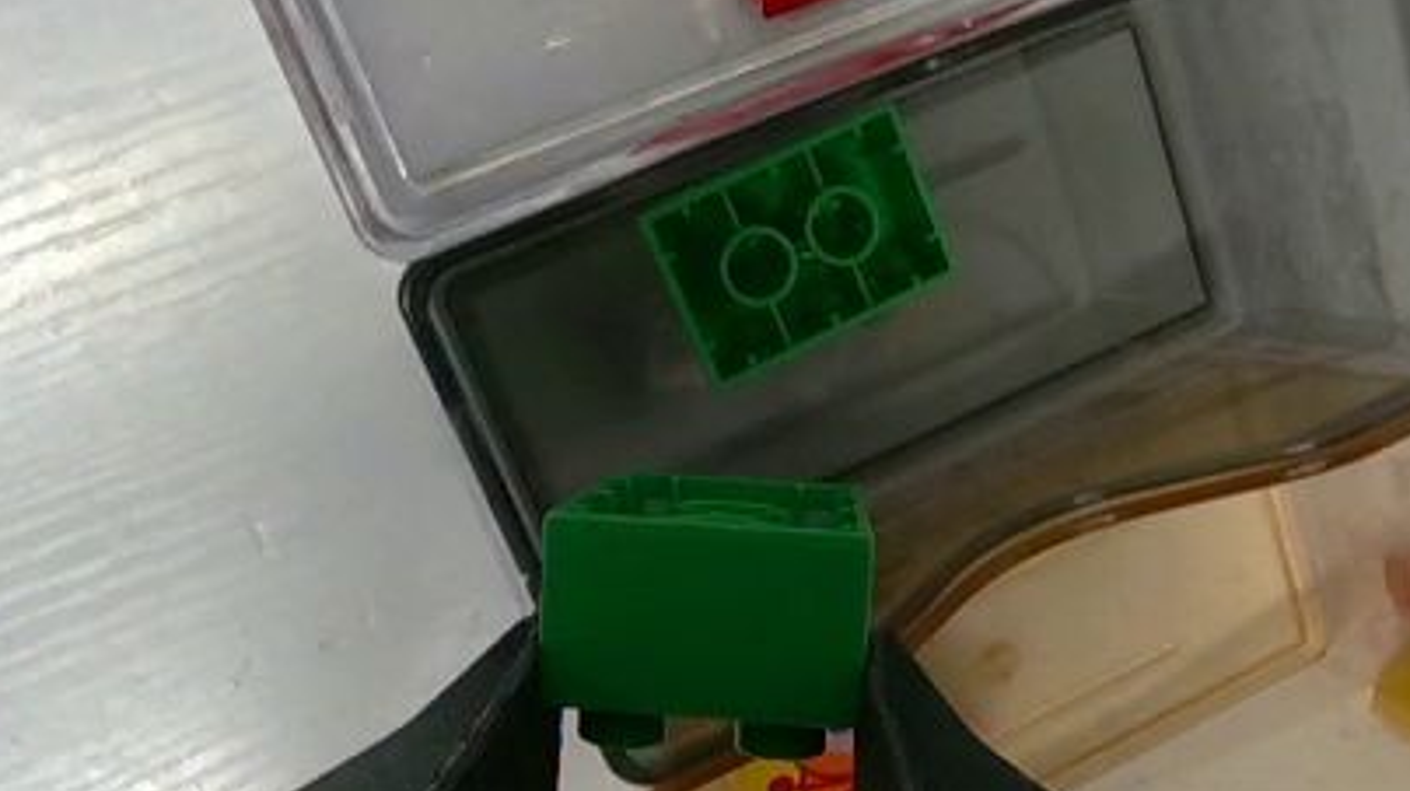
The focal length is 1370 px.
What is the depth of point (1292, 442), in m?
0.23
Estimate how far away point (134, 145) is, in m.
0.22
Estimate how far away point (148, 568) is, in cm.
23.3
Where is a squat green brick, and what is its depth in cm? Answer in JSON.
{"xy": [806, 257], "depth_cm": 23.2}
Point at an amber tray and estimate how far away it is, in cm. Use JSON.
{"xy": [1187, 652], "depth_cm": 29.6}
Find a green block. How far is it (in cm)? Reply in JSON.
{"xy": [708, 610], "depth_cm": 13.3}
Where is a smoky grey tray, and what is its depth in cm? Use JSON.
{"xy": [1222, 162], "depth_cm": 26.6}
